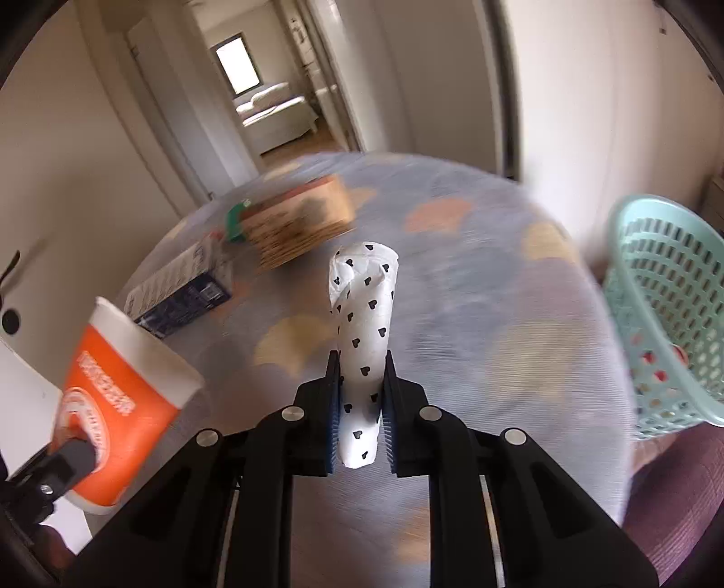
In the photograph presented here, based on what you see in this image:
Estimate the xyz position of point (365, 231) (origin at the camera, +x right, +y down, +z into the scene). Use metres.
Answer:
(0.004, -0.049, 0.217)

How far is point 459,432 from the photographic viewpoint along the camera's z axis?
6.5cm

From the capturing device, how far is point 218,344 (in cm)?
18.7

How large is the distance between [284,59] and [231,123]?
303.0 cm

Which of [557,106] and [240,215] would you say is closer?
[240,215]

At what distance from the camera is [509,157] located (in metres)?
0.411

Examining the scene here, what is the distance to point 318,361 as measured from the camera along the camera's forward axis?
0.518 feet

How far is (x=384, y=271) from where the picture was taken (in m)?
0.100

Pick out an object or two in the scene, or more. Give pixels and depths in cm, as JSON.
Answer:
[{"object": "paper roll", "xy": [364, 335], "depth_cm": 9.5}]

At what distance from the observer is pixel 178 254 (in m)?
0.307

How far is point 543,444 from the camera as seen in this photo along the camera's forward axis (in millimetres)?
94

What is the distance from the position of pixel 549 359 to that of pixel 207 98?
2.302 metres

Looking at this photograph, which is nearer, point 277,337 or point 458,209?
point 277,337

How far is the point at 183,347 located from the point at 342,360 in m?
0.176

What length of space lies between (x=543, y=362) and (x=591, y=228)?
76.1 cm

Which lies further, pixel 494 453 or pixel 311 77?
pixel 311 77

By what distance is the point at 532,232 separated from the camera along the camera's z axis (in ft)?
0.552

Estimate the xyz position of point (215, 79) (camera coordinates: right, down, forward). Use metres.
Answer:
(-1.121, -1.655, 1.443)
